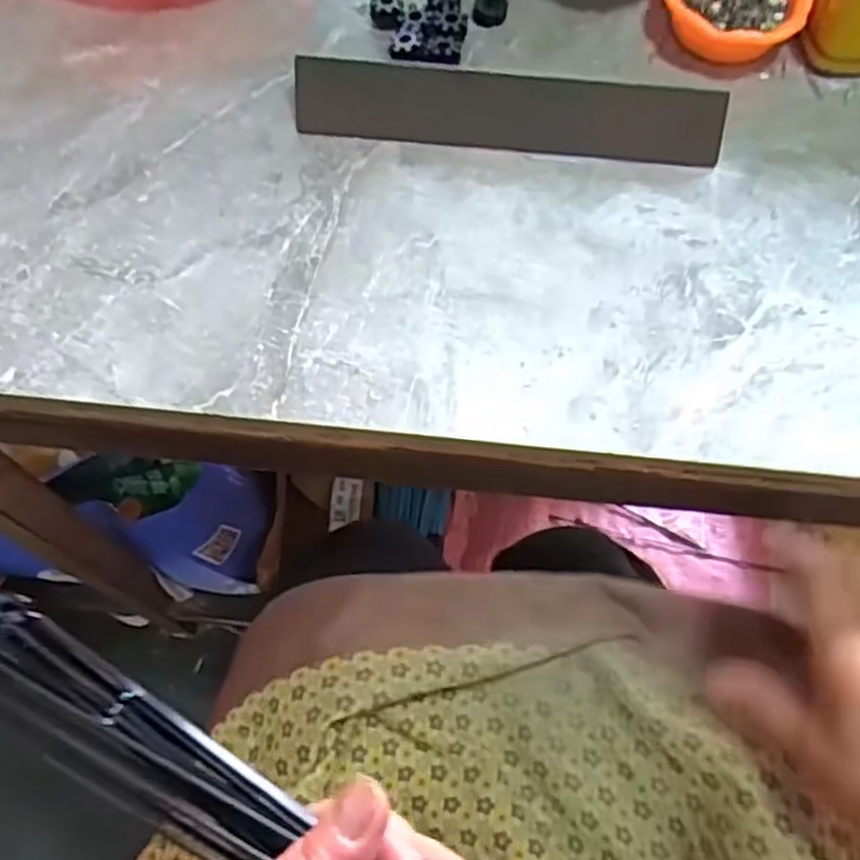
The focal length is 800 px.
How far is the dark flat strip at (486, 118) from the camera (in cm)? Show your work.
Edges: (295, 93), (723, 129)
True size ≈ 21.5 cm
Size in the image = √((723 - 295)² + (129 - 93)²) = 430 px
Depth = focal length × true size / size in the image = 800 × 21.5 / 430 = 40.0 cm
